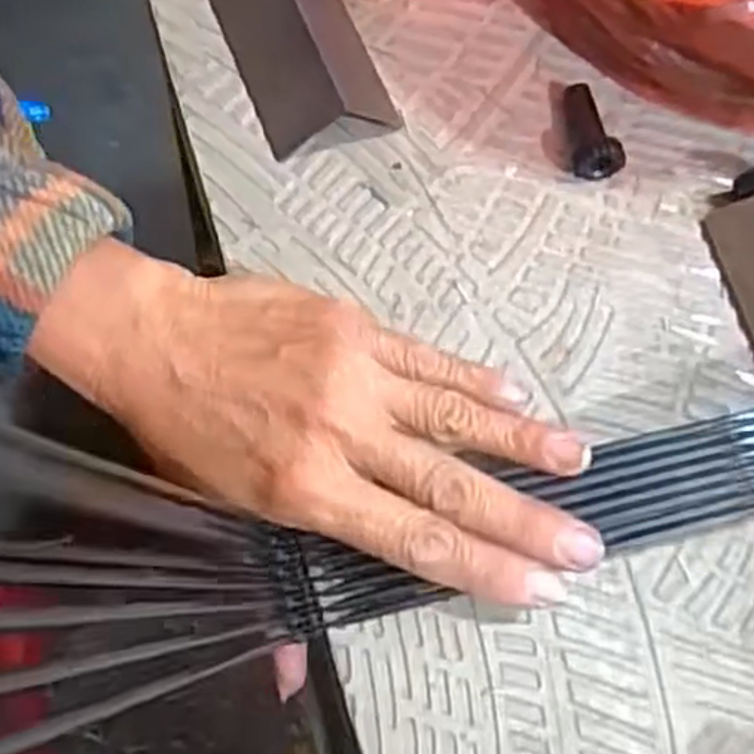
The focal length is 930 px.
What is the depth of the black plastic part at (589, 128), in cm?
35.1
